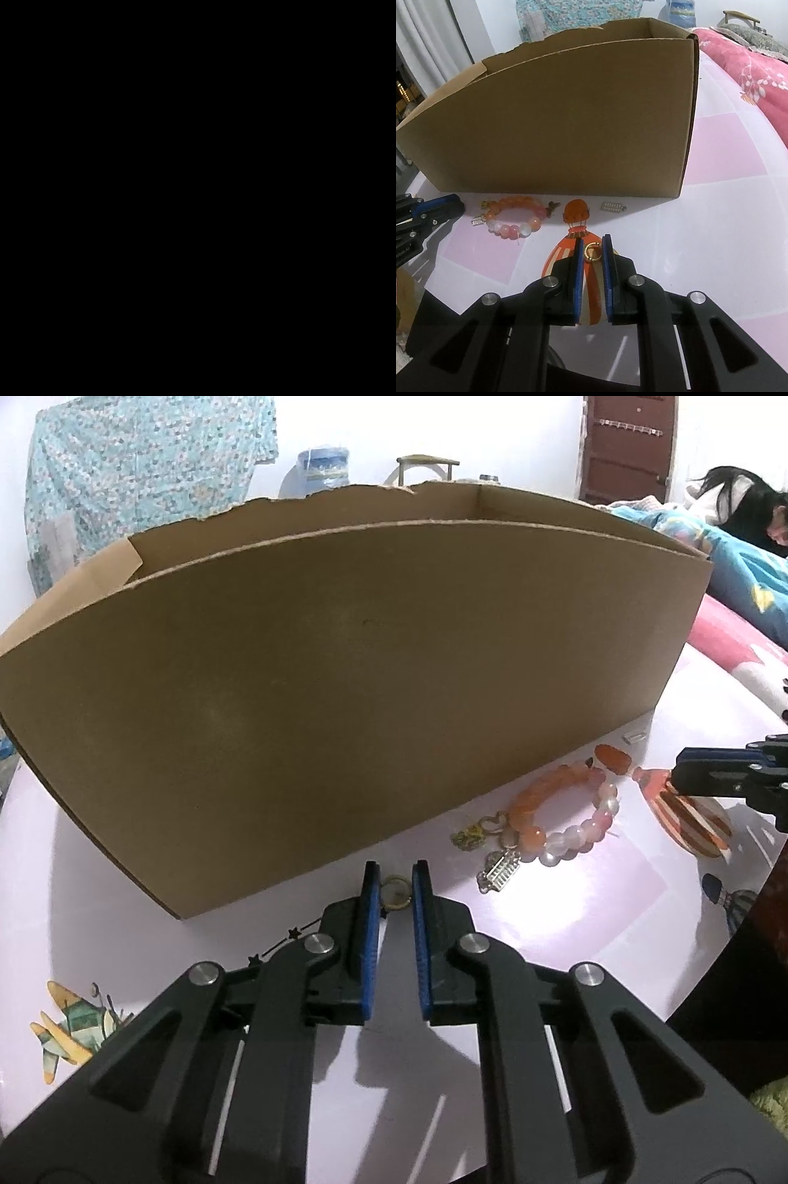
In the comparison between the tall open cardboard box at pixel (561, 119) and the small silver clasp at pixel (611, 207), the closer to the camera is the tall open cardboard box.
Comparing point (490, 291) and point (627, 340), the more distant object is point (490, 291).
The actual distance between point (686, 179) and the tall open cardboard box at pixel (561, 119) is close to 104mm.
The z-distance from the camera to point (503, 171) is 151mm.
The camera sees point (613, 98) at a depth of 84mm.
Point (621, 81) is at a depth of 76mm.
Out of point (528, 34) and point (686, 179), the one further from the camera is point (528, 34).
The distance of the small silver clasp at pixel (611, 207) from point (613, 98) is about 82mm.
